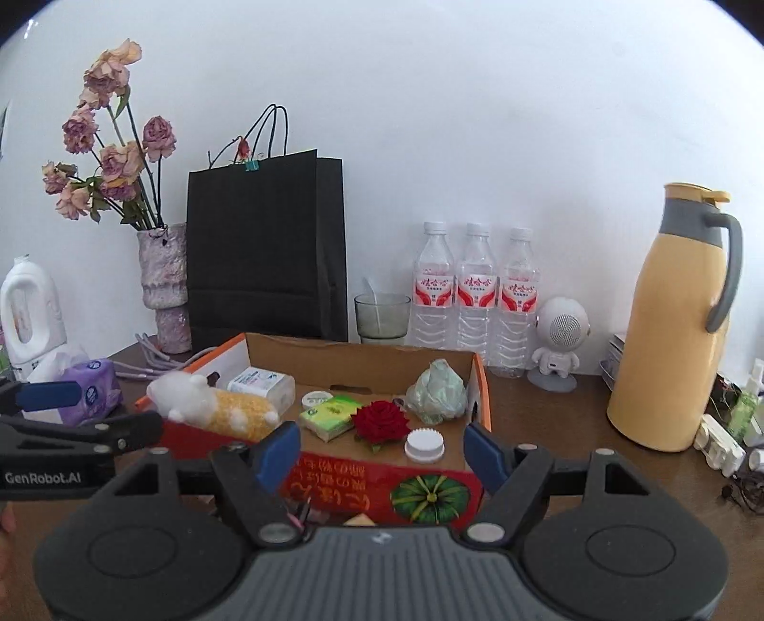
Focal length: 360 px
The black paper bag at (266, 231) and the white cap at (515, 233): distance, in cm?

35.2 cm

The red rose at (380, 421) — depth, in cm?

35.3 cm

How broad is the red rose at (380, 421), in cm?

5.3 cm

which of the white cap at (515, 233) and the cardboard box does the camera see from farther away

the white cap

